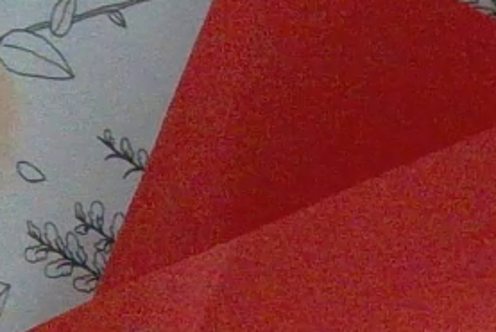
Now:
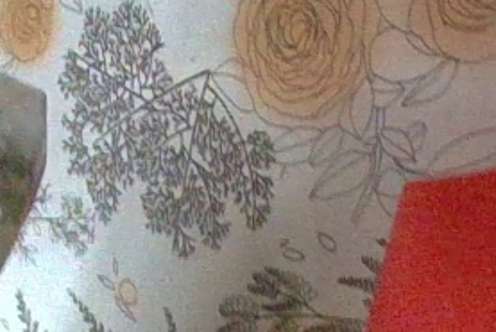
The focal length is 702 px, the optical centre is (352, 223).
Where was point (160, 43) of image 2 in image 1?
out of view
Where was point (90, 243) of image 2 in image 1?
out of view
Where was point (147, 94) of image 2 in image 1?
out of view
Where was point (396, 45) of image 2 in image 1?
out of view
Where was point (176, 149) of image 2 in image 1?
out of view
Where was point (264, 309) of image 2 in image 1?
out of view
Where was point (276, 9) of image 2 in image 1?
out of view
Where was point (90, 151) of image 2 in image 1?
out of view
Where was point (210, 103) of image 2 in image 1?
out of view
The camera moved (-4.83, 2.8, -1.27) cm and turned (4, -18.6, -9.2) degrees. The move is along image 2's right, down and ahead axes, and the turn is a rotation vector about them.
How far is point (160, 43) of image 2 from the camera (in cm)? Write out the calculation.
In image 1: out of view, so can't triangulate
Depth by eye ~ 17.9 cm
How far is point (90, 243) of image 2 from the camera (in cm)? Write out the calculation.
In image 1: out of view, so can't triangulate
Depth by eye ~ 20.3 cm
